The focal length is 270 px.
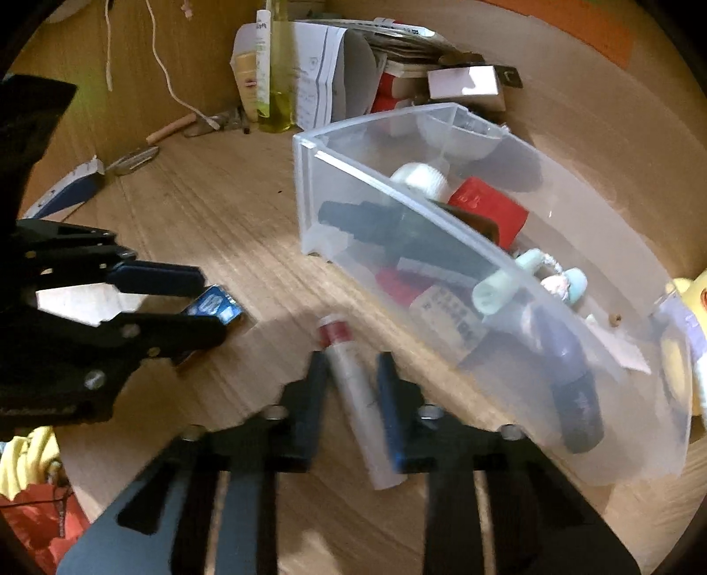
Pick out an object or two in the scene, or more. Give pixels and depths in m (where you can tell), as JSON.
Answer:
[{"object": "red cap", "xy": [337, 331], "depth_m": 0.126}, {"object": "cable", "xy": [168, 75]}, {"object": "blue-white packet", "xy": [71, 190]}]

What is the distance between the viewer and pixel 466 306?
99 mm

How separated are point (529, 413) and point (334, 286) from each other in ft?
0.422

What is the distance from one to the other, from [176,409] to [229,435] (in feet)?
0.217

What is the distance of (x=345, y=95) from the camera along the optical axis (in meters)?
0.213

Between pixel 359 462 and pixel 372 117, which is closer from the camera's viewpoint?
pixel 359 462

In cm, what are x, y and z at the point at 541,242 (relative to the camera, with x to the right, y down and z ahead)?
(16.7, -4.5, 19.0)

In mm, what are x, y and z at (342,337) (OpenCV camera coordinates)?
(-3, 20, 124)

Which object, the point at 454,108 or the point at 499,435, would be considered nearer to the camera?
the point at 499,435

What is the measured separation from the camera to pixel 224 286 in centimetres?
15.2

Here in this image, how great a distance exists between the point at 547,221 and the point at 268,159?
261mm

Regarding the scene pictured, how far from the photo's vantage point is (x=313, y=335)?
5.49 inches

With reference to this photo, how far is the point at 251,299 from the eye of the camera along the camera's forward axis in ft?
0.487

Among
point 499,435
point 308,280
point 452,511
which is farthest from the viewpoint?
point 308,280

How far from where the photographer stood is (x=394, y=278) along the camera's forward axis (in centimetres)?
12.4

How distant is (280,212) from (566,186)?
22.1 cm

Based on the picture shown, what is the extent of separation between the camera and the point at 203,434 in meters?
0.065

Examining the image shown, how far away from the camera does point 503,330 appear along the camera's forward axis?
0.091m
